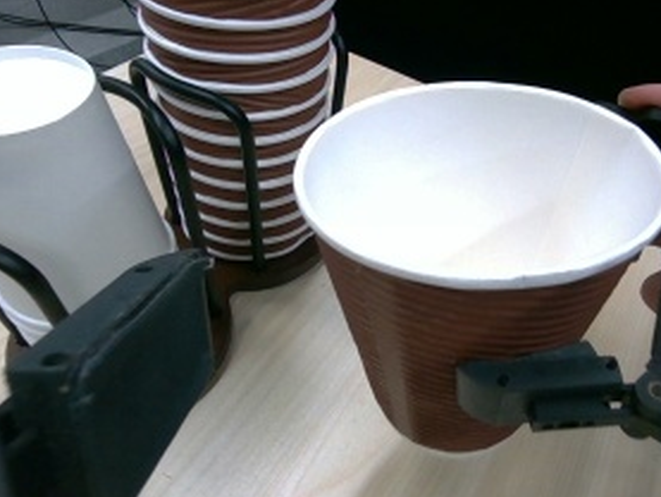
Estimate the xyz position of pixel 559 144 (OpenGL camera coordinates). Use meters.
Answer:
(0.071, 0.032, -0.152)

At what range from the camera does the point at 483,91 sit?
15.6 cm

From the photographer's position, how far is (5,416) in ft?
0.218

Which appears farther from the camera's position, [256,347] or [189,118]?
[256,347]

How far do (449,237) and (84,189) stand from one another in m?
0.129

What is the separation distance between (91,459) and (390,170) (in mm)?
119

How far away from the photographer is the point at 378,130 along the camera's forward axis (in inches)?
6.19

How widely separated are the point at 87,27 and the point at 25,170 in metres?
1.800

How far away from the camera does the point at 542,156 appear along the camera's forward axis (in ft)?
0.512

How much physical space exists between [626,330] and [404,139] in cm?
22.9

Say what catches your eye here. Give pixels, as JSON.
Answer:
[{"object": "black wire holder", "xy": [165, 127]}]

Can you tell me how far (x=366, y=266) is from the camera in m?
0.112

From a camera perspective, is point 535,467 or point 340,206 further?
point 535,467

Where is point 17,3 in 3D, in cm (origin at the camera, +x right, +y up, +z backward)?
(-99.7, 78.9, -176.3)

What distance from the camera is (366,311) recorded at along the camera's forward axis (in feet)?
0.427

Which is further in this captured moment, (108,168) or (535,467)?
(535,467)

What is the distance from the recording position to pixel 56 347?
0.069 meters

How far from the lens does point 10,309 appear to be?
9.00 inches
